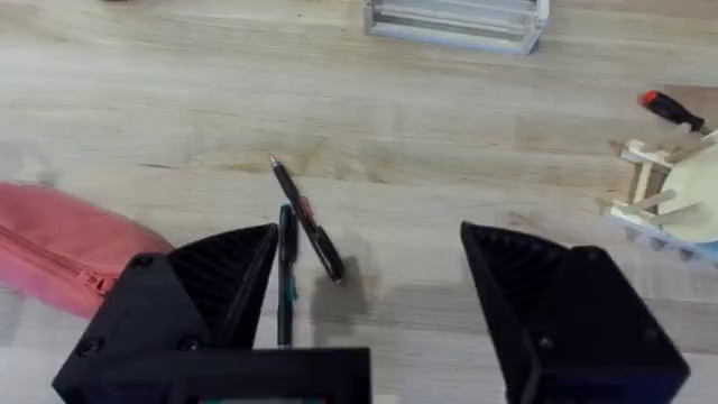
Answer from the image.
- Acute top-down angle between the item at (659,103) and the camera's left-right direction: 35 deg
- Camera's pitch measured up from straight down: 15 deg
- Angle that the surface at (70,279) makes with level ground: 17 deg
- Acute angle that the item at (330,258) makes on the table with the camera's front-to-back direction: 26 deg
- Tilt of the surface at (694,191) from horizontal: 84 deg
